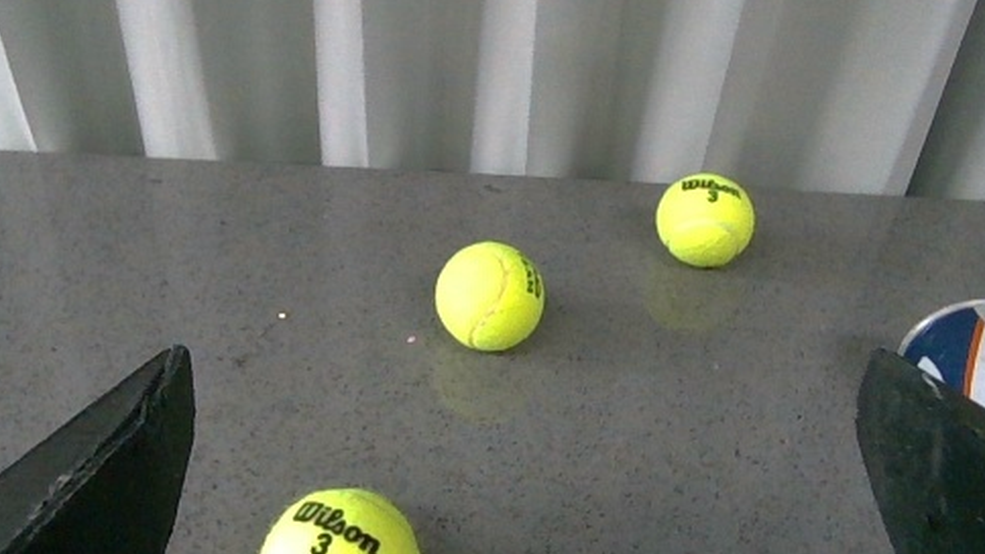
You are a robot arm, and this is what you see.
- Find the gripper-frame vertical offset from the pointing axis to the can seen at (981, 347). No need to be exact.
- 16 cm down
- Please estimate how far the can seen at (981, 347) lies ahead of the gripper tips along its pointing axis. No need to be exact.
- 20 cm
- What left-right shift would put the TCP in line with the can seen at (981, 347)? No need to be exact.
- 23 cm to the right
